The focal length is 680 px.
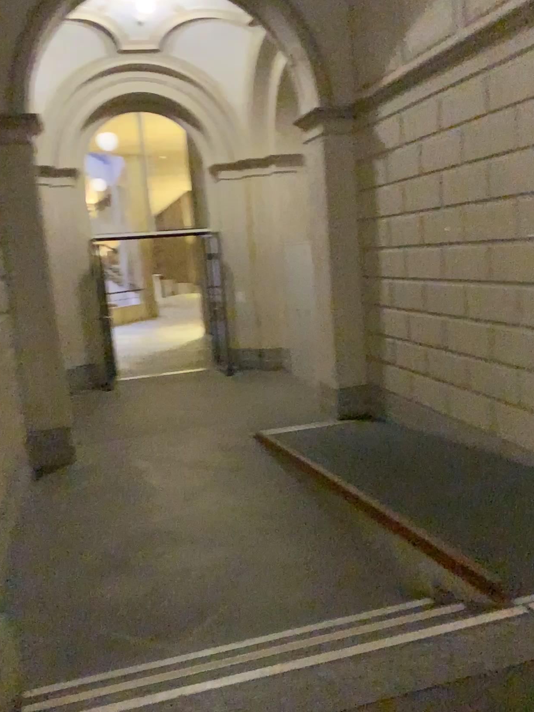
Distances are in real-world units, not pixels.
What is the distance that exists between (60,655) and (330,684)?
1.59m

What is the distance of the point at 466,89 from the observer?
4762 mm

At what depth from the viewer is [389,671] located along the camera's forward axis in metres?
2.27

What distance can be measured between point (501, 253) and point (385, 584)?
237 cm

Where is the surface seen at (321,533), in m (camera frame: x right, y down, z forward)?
(0.35, 1.13, 4.36)

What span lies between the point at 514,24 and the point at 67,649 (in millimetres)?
4350

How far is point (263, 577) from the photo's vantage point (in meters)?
3.84

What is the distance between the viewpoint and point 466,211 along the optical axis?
4.95 m

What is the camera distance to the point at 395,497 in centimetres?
410

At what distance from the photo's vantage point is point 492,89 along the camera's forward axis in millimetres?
4475

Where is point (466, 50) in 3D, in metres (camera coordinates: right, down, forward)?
(1.39, -2.13, 4.72)

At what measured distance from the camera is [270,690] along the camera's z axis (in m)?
2.21

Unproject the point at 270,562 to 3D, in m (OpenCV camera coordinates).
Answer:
(0.02, 1.22, 4.03)

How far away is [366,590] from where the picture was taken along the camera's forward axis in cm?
354

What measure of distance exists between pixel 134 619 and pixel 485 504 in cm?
199

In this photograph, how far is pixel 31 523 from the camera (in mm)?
4861
